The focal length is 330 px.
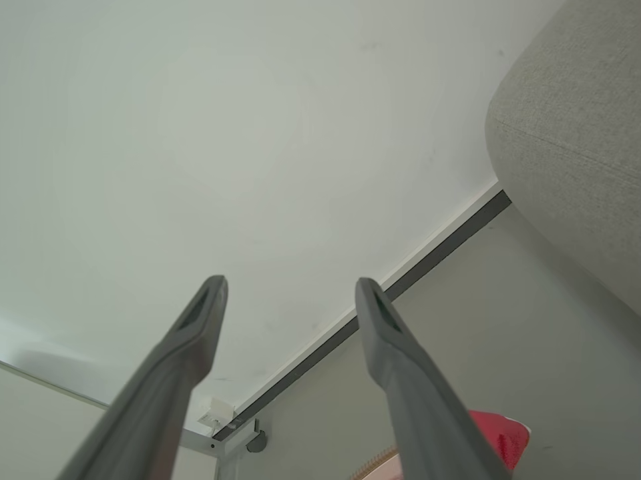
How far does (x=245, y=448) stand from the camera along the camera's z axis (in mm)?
995

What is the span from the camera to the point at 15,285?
74.3 cm

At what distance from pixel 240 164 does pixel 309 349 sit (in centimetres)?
54.7

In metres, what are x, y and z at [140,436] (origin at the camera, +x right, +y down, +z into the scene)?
(-0.033, 0.036, 0.055)

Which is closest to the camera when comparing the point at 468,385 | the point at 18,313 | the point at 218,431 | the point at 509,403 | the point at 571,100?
the point at 571,100

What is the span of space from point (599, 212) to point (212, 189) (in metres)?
0.601

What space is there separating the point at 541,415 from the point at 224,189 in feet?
2.168

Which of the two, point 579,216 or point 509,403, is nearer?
point 579,216

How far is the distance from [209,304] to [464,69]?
65.4 cm

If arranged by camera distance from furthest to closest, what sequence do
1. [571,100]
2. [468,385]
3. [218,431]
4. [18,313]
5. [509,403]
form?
1. [218,431]
2. [18,313]
3. [468,385]
4. [509,403]
5. [571,100]

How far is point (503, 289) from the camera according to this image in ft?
2.082

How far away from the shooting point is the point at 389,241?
760 millimetres

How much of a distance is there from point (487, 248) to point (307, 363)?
56.9 cm

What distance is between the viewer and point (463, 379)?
58.9cm

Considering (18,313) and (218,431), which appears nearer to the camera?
(18,313)

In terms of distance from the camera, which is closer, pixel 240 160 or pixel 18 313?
pixel 240 160

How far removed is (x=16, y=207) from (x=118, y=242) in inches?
8.57

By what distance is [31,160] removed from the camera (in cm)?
60.1

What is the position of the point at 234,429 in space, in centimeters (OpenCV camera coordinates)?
(-29.6, 64.6, 104.2)

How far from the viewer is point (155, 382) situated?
0.066 meters

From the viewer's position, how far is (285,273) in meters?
0.783

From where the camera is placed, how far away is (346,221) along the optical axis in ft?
2.382

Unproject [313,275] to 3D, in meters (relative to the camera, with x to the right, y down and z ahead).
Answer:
(-0.021, 0.085, 0.793)
